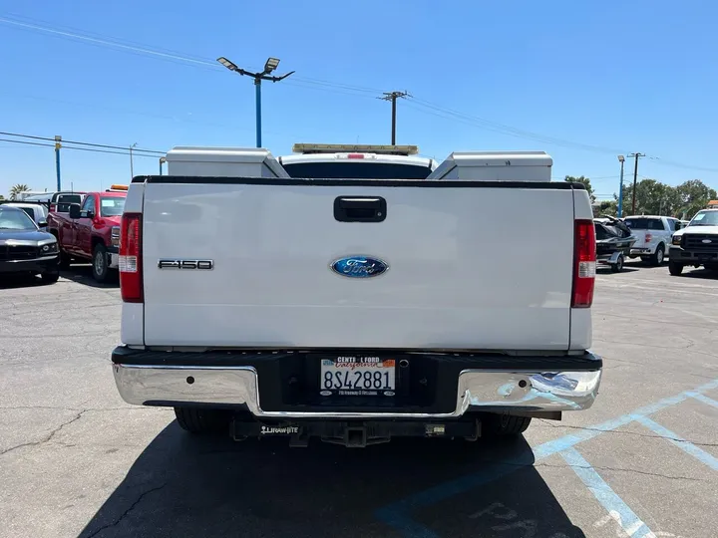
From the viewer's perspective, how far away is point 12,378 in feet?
18.3

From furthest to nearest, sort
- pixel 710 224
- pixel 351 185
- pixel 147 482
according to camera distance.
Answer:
1. pixel 710 224
2. pixel 147 482
3. pixel 351 185

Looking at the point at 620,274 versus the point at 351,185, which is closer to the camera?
the point at 351,185

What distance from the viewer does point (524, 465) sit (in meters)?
3.81

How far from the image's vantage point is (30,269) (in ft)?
39.4

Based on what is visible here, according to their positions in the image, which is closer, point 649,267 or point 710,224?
point 710,224

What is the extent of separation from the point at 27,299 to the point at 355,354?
9815 millimetres

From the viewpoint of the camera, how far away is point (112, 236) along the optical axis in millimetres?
12117

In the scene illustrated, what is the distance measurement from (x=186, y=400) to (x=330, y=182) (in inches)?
51.5

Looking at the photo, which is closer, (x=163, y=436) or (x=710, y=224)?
(x=163, y=436)

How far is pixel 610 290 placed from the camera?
47.0 ft

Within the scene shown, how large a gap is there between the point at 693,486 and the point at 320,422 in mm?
2417

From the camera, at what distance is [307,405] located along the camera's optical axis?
2875mm

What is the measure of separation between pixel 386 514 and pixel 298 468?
2.57 ft

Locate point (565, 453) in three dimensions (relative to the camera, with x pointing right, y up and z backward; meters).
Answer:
(1.46, -1.30, -4.01)

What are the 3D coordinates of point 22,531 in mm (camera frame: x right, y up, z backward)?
(-1724, -1346, -2910)

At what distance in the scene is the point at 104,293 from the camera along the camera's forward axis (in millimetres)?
11562

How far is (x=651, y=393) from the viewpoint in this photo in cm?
550

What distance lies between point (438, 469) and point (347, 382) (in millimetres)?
1222

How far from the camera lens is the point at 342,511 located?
10.4 ft

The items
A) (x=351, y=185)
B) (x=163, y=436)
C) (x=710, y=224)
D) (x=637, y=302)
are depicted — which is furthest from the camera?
(x=710, y=224)

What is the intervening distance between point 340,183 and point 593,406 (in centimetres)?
353

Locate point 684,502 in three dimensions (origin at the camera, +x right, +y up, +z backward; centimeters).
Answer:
(191, -137, -333)
